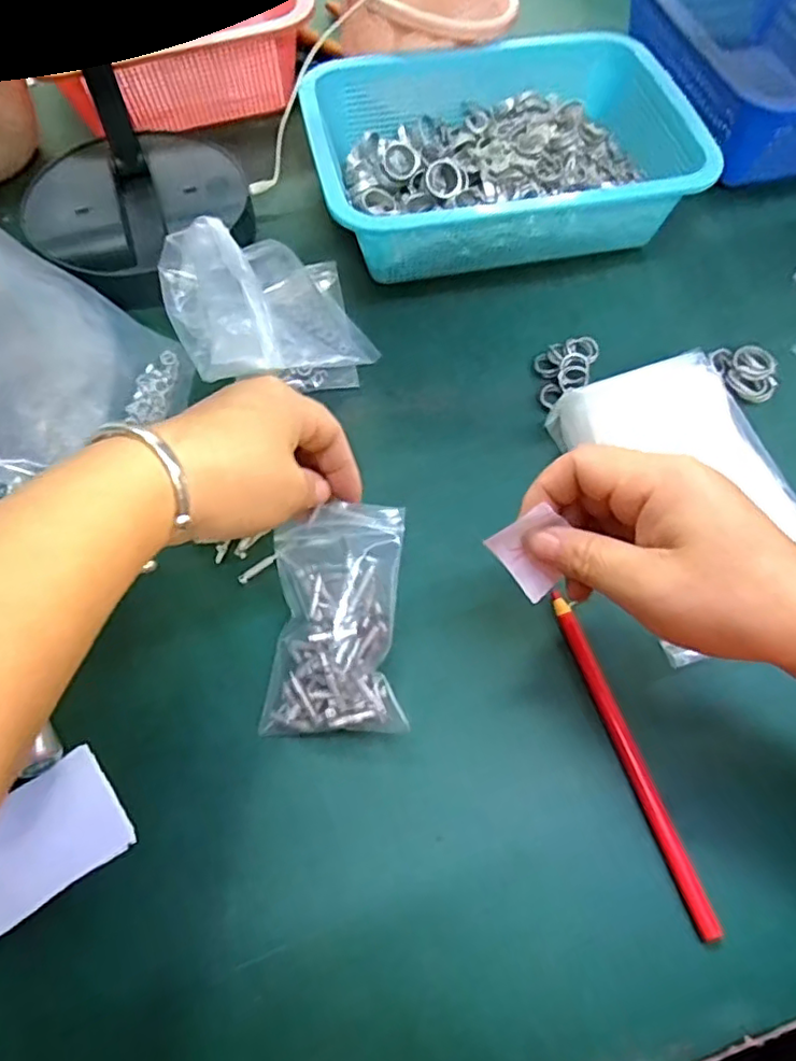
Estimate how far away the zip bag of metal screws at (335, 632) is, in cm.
32.6
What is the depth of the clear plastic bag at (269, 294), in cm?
42.8
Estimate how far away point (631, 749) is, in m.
0.313
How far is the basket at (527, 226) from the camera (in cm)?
48.8
